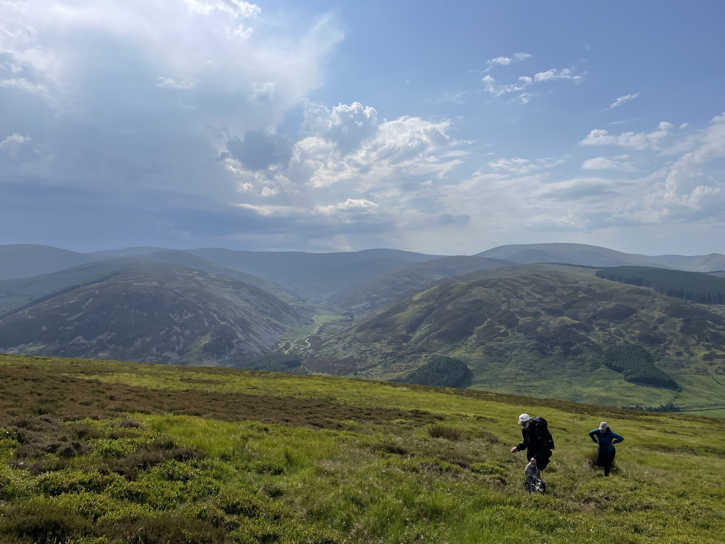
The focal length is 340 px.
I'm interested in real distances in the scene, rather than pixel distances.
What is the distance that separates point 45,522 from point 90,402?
742 inches

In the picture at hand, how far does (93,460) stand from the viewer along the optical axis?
12.1 metres

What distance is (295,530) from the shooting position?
9609 millimetres

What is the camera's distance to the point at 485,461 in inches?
770

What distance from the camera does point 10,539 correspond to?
7.23 metres

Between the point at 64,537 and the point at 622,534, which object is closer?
the point at 64,537

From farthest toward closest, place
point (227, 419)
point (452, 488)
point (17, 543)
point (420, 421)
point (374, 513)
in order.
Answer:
point (420, 421), point (227, 419), point (452, 488), point (374, 513), point (17, 543)

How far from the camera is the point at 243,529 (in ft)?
30.6

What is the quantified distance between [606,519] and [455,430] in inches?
707

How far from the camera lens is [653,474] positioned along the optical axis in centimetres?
2069

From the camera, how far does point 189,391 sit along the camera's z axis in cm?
4125

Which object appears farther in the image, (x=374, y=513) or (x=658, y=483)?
(x=658, y=483)

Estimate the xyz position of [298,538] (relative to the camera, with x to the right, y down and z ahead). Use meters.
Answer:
(-1.75, 7.26, 9.33)

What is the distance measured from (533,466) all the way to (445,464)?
13.3 ft

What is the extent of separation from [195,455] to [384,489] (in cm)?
774

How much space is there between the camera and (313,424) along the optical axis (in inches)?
1051

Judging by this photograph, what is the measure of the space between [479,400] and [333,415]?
44.9 m

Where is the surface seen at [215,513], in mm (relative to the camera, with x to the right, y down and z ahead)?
(-4242, 6972, 9883)

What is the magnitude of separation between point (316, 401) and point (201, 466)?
1272 inches

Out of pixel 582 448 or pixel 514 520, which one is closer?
pixel 514 520

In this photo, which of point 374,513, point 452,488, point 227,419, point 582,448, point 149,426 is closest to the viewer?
point 374,513

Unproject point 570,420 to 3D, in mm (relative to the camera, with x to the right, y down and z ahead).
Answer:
(30182, 21574, 49625)

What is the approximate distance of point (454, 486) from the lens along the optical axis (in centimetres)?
1391
